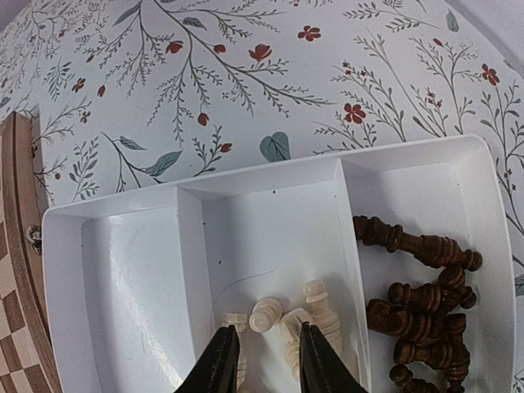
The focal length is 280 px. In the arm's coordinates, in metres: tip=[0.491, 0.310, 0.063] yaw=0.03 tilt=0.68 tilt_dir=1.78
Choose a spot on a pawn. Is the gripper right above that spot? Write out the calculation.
Pawn: pixel (268, 310)
Where the gripper would land: (279, 313)
Error right in the image ≈ -0.006 m
Error up in the image ≈ 0.002 m
Image right, in the arm's axes = (cos(yaw), sin(yaw)) = (cos(0.03), sin(0.03)) = (1.000, 0.030)
Image up, in the arm's axes = (-sin(yaw), cos(yaw)) = (-0.030, 1.000)
Move = error right * image right + error up * image up = -0.006 * (1.000, 0.030) + 0.002 * (-0.030, 1.000) = (-0.006, 0.002) m
New position = tip + move = (0.491, 0.310) + (-0.006, 0.002) = (0.485, 0.312) m
Length of the move = sqrt((-0.006)^2 + 0.002^2) = 0.006 m
Lined up (within 0.02 m)? 0.006 < 0.02, so yes
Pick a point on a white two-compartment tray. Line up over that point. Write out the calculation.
White two-compartment tray: pixel (146, 265)
Where the gripper would land: (279, 313)
Error right in the image ≈ -0.083 m
Error up in the image ≈ 0.025 m
Image right, in the arm's axes = (cos(yaw), sin(yaw)) = (cos(0.03), sin(0.03)) = (1.000, 0.030)
Image up, in the arm's axes = (-sin(yaw), cos(yaw)) = (-0.030, 1.000)
Move = error right * image right + error up * image up = -0.083 * (1.000, 0.030) + 0.025 * (-0.030, 1.000) = (-0.084, 0.023) m
New position = tip + move = (0.491, 0.310) + (-0.084, 0.023) = (0.407, 0.333) m
Length of the move = sqrt((-0.084)^2 + 0.023^2) = 0.087 m
Lined up before moving (within 0.02 m)? 0.087 >= 0.02, so no
